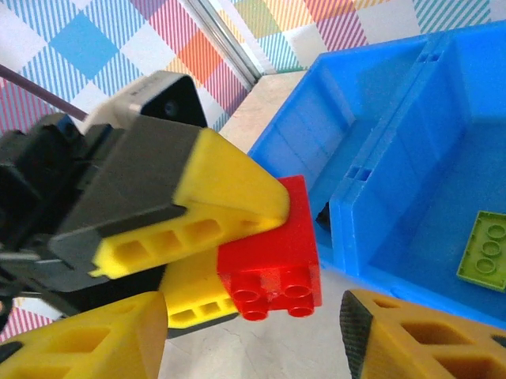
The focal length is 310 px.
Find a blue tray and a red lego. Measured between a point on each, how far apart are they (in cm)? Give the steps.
Blue tray: pixel (390, 128), depth ~ 26.0 cm
Red lego: pixel (269, 268), depth ~ 9.4 cm
Difference across the image ~ 13.6 cm
Depth difference = 26.0 - 9.4 = 16.6 cm
Straight-line distance = sqrt(difference across the image**2 + depth difference**2) = sqrt(13.6**2 + 16.6**2) = 21.5 cm
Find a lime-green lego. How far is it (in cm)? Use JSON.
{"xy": [482, 268], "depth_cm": 25.0}
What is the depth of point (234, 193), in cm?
9.6
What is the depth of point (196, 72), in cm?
73.1
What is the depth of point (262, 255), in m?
0.097
